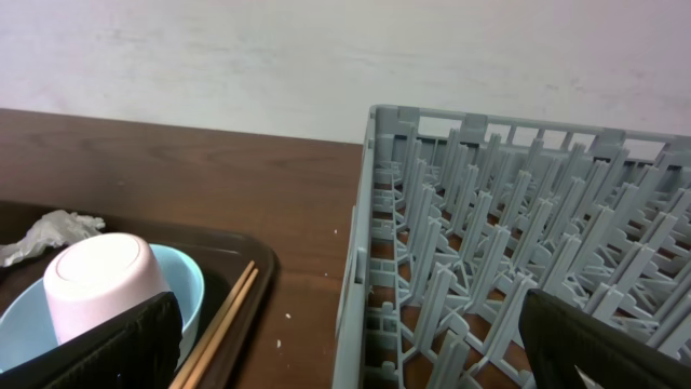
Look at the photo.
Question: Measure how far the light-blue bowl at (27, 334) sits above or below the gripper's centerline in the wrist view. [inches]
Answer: It's 4.0 inches down.

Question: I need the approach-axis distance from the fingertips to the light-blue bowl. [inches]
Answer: 3.5 inches forward.

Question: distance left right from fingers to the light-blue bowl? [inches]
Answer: 7.8 inches to the left, roughly.

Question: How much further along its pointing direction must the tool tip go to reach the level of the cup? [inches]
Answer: 3.6 inches along the approach axis.

